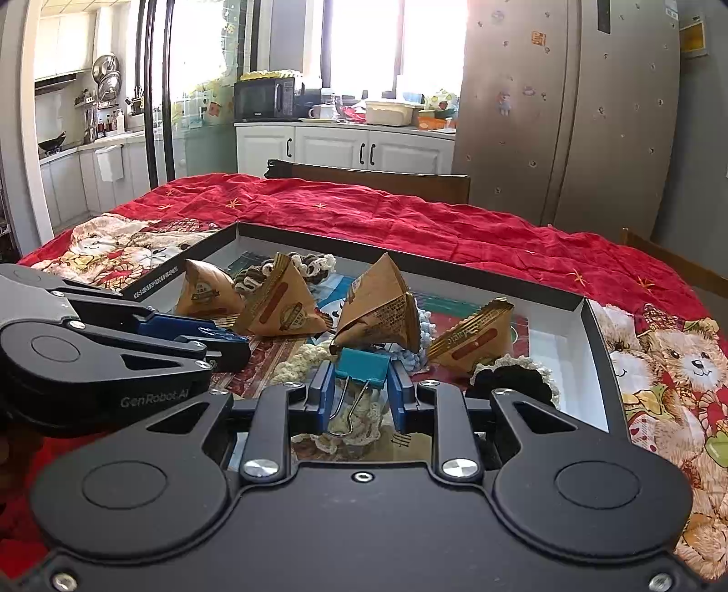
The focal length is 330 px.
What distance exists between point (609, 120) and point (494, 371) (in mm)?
1319

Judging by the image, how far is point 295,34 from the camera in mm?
1831

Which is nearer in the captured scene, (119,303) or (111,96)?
(119,303)

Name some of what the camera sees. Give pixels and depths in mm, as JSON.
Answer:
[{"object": "teal metal binder clip", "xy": [363, 363], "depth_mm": 161}, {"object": "brown paper pyramid packets", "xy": [282, 305], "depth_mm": 213}]

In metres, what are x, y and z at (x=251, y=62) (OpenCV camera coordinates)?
(-0.777, -1.579, 1.918)

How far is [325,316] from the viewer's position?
0.234 meters

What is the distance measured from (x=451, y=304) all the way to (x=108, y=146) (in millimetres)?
3143

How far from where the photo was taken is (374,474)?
56 millimetres

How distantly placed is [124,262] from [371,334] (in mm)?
308

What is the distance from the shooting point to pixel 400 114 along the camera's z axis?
1.653 m

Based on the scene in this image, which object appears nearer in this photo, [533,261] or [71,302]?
[71,302]

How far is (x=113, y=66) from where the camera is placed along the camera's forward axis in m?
2.325

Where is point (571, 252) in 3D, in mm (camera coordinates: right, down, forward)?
(282, -46, 393)

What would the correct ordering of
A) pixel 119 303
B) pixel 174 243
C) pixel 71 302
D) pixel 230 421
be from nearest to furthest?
1. pixel 230 421
2. pixel 71 302
3. pixel 119 303
4. pixel 174 243

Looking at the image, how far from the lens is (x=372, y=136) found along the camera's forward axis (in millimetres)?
1648

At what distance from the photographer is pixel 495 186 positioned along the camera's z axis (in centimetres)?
120.8

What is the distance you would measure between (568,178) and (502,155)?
279mm

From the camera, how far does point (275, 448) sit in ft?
0.204
